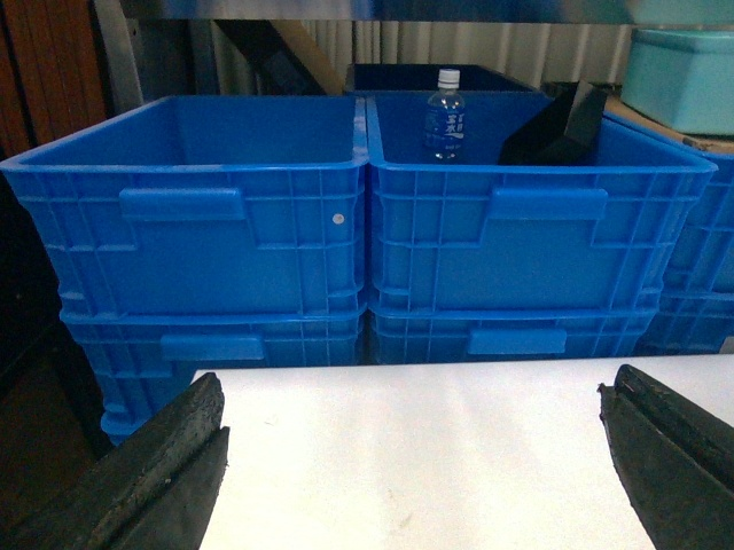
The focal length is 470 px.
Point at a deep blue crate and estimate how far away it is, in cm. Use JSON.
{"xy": [189, 205], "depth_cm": 38.8}
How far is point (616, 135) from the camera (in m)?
0.57
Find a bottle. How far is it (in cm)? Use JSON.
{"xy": [442, 132], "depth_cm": 69.3}
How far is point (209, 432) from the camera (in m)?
0.09
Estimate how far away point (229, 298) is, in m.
0.46
